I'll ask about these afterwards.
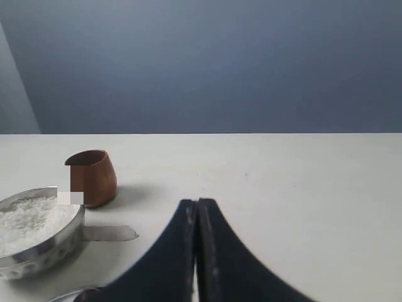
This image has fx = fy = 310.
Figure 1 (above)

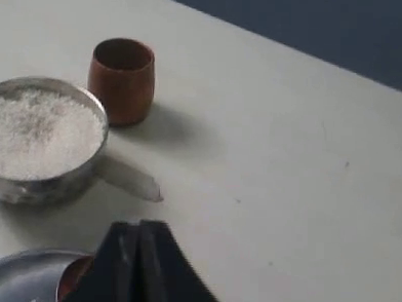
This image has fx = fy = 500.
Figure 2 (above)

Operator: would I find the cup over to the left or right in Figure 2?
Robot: Left
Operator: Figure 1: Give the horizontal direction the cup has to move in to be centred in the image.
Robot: Right
